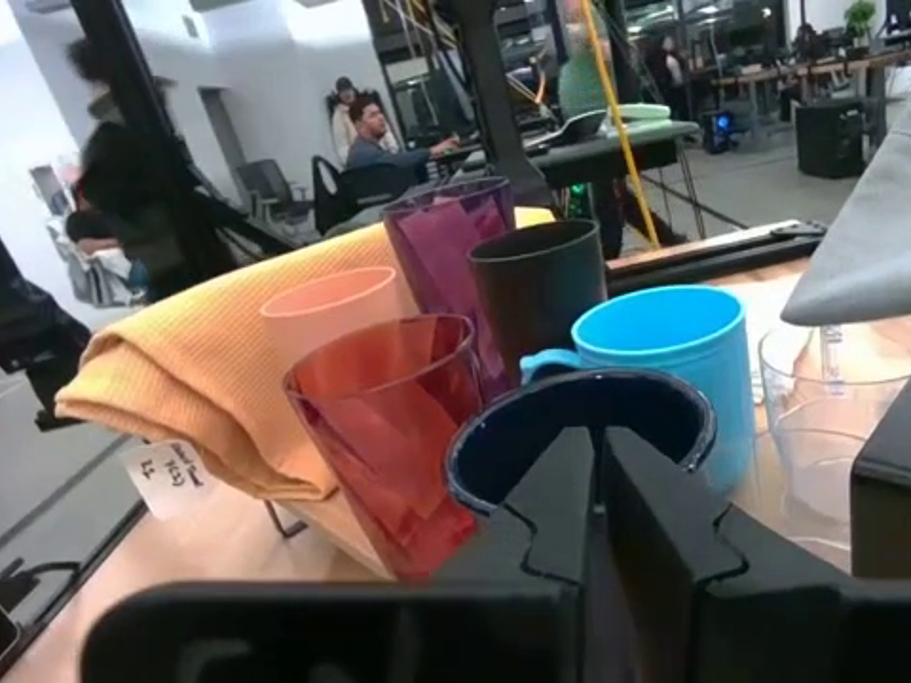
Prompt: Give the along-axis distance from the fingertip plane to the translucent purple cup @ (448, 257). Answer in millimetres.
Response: 291

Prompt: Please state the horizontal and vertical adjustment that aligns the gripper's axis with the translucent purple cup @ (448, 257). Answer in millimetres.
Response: left 71, then down 30

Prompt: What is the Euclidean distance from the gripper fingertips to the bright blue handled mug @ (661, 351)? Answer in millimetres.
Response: 173

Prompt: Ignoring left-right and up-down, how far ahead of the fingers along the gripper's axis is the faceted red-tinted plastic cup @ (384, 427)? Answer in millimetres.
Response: 134

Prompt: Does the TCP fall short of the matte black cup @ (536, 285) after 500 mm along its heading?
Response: Nope

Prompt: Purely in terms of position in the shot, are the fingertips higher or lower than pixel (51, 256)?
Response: Lower

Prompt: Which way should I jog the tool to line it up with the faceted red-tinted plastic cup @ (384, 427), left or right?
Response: left

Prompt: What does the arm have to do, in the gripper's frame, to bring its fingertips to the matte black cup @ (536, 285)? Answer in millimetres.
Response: left 14, then down 31, then forward 224

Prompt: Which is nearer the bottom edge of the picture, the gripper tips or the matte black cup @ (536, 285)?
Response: The gripper tips

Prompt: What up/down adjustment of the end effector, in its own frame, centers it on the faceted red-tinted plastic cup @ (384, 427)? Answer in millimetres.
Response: down 68

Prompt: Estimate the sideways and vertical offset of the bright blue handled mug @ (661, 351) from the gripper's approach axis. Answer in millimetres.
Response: right 43, then down 44

